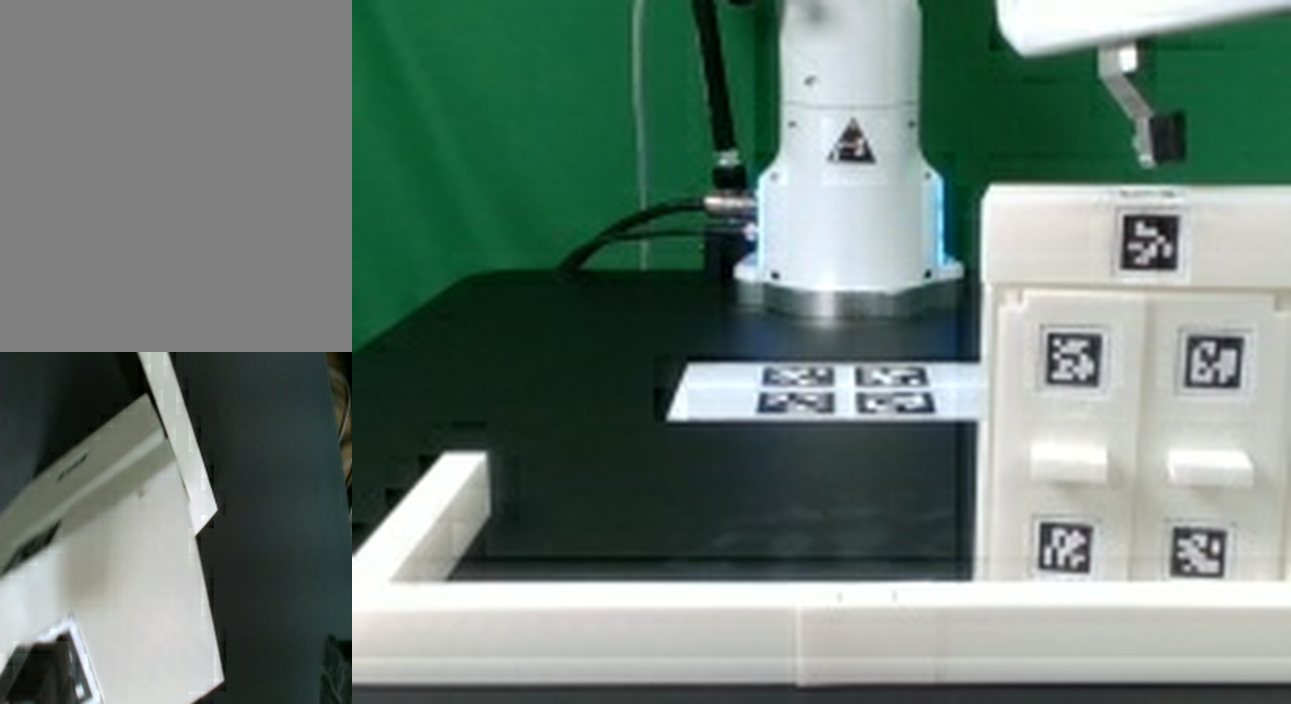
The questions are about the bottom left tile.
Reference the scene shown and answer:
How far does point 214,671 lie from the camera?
0.102 meters

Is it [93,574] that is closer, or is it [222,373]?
[93,574]

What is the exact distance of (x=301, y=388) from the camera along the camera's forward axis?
26.4 cm

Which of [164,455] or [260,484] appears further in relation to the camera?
[260,484]

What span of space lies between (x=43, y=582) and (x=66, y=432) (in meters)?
0.166

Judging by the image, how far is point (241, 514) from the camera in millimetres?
279

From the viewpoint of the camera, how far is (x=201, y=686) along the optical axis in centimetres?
10.2

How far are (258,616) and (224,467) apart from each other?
119mm

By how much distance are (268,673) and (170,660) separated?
0.893 feet

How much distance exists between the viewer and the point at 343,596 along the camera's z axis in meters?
0.325

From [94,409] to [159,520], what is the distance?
0.172 m

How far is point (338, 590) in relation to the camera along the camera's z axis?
0.322 m

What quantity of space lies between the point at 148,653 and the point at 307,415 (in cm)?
25.0

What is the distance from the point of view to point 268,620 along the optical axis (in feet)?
1.024

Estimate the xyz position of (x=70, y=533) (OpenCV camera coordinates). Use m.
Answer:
(-0.038, 0.002, 0.086)

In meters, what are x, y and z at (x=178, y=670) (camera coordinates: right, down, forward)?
(0.000, 0.033, 0.099)

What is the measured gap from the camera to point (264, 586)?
302 millimetres

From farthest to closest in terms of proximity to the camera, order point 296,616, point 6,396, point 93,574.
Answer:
point 296,616
point 6,396
point 93,574

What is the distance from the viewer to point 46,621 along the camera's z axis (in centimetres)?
9.0

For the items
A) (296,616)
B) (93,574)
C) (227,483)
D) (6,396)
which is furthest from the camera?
(296,616)

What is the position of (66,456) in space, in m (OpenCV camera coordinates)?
(-0.100, -0.035, 0.224)

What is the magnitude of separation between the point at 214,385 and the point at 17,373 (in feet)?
0.587

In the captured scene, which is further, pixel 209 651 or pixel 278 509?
pixel 278 509
